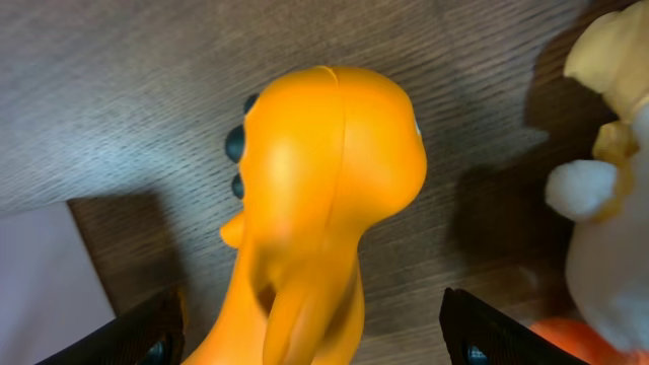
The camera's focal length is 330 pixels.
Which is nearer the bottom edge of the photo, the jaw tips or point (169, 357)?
Point (169, 357).

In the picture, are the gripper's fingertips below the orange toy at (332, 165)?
Yes.

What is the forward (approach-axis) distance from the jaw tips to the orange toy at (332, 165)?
0.022 m forward.

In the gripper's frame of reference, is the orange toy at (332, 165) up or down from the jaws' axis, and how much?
0.033 m up.

